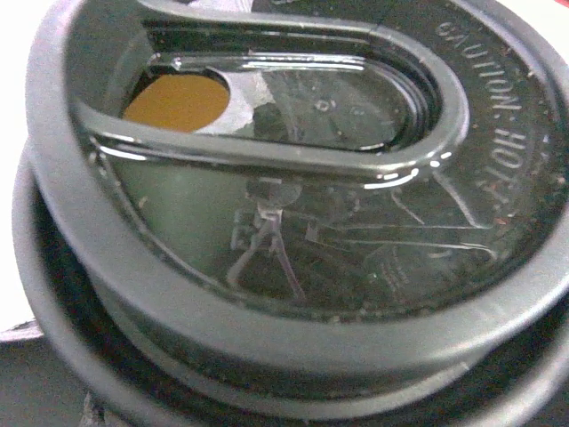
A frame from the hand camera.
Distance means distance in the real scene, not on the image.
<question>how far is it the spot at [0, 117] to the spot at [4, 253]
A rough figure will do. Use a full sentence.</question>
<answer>Going straight from the spot at [0, 117] to the spot at [4, 253] covers 8 cm.</answer>
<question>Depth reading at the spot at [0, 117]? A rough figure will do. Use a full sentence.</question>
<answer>The photo places the spot at [0, 117] at a depth of 18 cm.</answer>
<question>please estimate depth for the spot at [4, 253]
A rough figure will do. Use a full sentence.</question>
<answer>The depth of the spot at [4, 253] is 15 cm.</answer>
